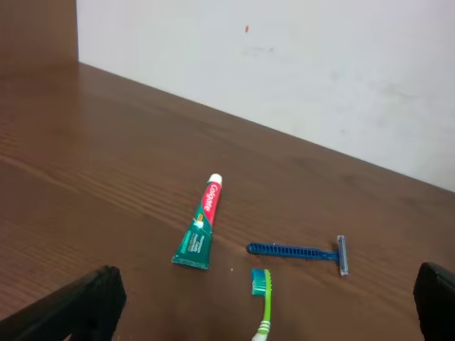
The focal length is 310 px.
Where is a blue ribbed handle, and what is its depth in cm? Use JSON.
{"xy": [273, 250], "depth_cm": 33.6}
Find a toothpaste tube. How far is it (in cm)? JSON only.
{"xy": [191, 256], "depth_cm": 29.6}
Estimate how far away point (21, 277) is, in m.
0.245
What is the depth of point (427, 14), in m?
0.479
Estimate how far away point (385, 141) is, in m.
0.586
